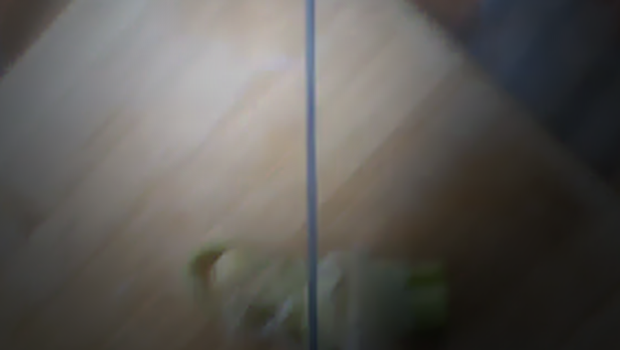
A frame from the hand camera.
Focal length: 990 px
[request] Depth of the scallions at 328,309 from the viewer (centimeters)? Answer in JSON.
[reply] {"value_cm": 29.8}
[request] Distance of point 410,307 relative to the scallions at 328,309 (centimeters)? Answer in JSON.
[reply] {"value_cm": 2.5}
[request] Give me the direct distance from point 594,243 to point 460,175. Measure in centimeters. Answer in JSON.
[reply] {"value_cm": 4.5}
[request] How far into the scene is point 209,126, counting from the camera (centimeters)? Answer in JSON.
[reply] {"value_cm": 30.2}
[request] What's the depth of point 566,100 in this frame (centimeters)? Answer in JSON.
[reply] {"value_cm": 31.2}
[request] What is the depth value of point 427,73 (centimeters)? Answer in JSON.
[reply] {"value_cm": 29.8}
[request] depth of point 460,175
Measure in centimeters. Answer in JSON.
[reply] {"value_cm": 29.8}
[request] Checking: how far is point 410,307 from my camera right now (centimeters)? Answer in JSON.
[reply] {"value_cm": 29.9}
